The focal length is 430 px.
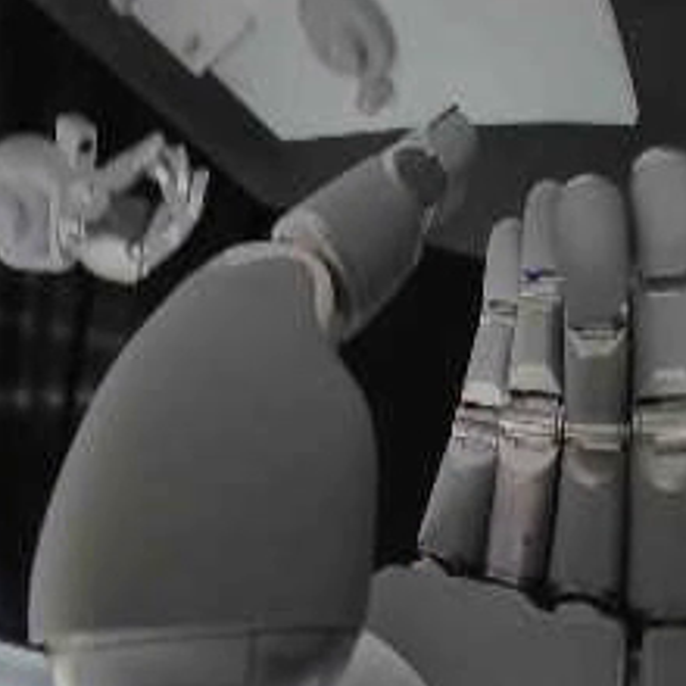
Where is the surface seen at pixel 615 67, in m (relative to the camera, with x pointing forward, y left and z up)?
(0.143, -0.117, 0.098)

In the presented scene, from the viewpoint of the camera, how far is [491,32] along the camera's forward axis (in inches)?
6.81

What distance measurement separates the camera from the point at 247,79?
0.38 m

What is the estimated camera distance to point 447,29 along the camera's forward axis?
18.8cm

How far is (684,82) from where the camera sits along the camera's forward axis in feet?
0.43

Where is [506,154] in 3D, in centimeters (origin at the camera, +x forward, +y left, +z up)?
(25.8, -10.8, 10.2)

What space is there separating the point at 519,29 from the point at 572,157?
8.5 cm

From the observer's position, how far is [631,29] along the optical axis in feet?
0.43

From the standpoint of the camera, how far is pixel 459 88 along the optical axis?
22.0cm

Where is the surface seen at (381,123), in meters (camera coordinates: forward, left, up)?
(0.314, -0.028, 0.139)

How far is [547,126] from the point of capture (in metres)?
0.21

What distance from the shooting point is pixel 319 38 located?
0.767 ft

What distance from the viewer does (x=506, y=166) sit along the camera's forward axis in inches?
10.63
